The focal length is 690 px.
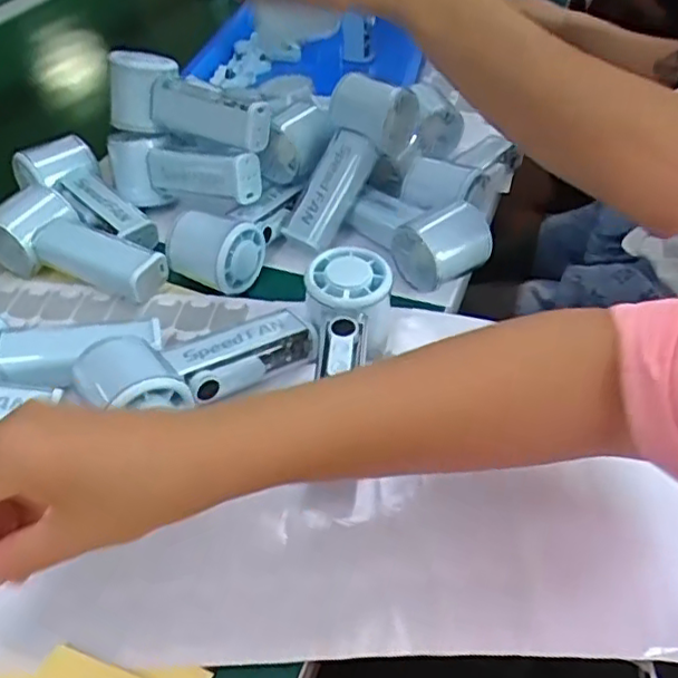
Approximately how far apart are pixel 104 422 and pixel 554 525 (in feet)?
0.837

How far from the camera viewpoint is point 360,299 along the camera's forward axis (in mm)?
443

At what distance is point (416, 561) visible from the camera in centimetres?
36.8

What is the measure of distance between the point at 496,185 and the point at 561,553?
1.225 feet

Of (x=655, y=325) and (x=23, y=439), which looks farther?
(x=655, y=325)

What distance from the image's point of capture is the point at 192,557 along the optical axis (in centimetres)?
37.6

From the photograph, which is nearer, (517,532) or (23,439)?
(23,439)

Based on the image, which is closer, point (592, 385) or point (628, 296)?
point (592, 385)

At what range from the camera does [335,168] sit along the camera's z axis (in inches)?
22.85

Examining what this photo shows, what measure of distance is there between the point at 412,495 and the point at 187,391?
0.144 metres

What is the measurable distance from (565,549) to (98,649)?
254 millimetres

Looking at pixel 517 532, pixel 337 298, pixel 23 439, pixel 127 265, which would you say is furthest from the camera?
pixel 127 265

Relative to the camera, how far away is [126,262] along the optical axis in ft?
1.721

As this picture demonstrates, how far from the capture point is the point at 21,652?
0.348 meters

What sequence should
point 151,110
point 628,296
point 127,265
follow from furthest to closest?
point 628,296 > point 151,110 > point 127,265

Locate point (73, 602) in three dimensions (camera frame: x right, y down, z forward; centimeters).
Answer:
(-13.9, 13.8, 36.0)

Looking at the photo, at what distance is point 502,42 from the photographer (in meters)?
0.440

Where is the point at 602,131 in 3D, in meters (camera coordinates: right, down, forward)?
(0.168, -0.132, 0.439)

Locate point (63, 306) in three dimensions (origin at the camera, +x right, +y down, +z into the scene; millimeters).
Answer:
(-214, -26, 536)

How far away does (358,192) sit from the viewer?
0.600m

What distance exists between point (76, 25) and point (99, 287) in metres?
1.615

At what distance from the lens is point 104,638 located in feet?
1.152

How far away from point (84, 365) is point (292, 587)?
0.187 meters
